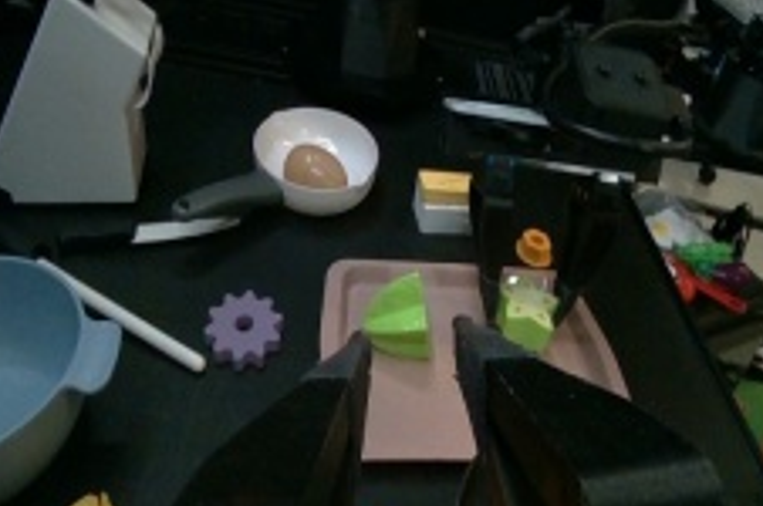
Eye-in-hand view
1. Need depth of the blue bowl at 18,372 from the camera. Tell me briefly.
The blue bowl at 18,372 has a depth from the camera of 0.316 meters.
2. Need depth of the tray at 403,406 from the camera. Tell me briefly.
The tray at 403,406 has a depth from the camera of 0.358 meters.
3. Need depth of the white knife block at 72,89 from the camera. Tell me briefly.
The white knife block at 72,89 has a depth from the camera of 0.386 meters.
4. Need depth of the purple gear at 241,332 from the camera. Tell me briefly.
The purple gear at 241,332 has a depth from the camera of 0.366 meters.
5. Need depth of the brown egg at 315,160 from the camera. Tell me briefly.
The brown egg at 315,160 has a depth from the camera of 0.467 meters.
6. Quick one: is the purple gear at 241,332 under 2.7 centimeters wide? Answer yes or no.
No.
